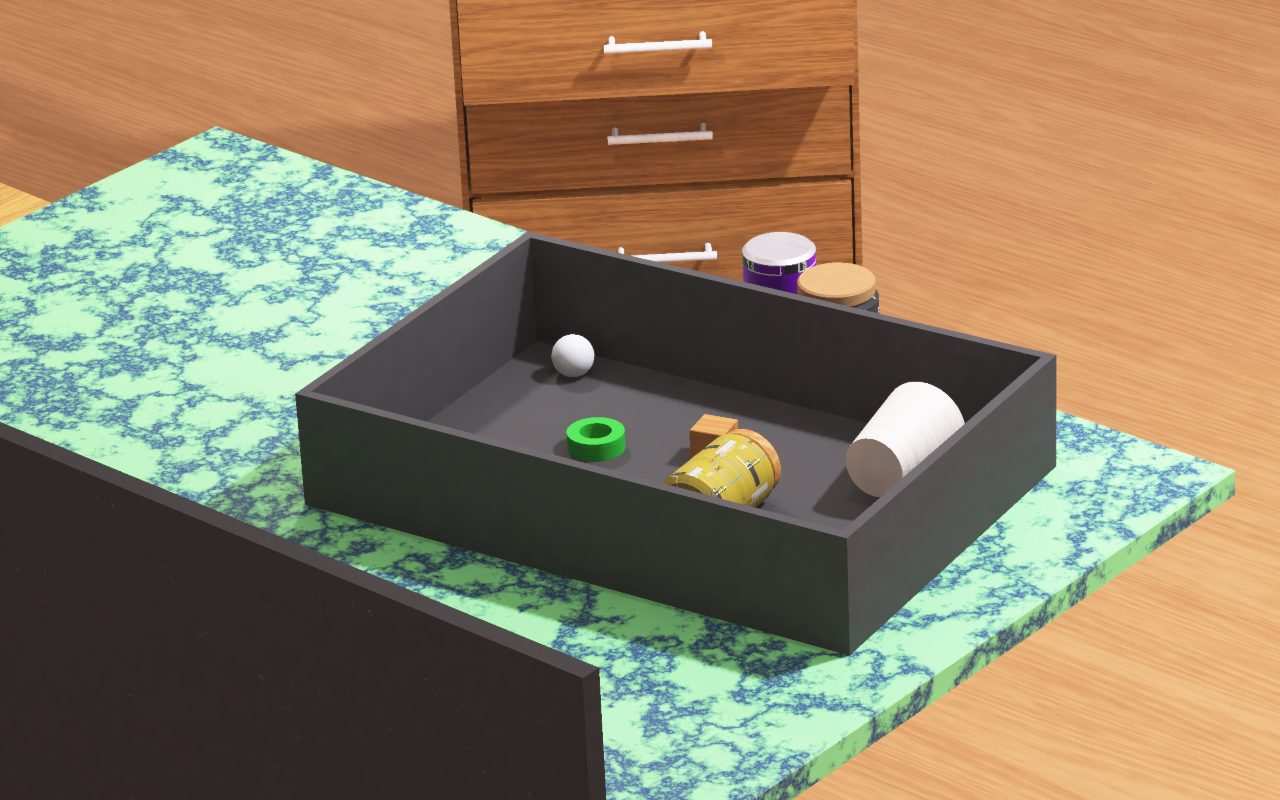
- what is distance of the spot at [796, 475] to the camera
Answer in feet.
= 14.0
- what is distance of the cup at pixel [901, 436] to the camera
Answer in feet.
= 13.7
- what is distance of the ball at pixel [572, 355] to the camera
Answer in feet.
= 14.6
